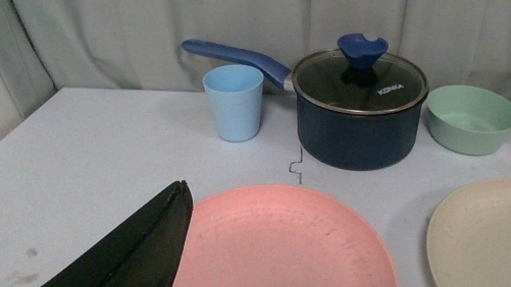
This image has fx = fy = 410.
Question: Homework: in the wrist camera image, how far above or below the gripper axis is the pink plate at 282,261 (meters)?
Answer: down 0.25 m

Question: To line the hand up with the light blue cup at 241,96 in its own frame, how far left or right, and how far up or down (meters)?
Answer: left 0.09 m, down 0.18 m

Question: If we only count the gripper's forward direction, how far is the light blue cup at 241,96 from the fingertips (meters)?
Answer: approx. 0.36 m

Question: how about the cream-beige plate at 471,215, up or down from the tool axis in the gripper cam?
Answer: down

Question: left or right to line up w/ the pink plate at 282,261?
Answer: left

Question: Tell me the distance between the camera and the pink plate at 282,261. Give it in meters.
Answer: approx. 0.38 m

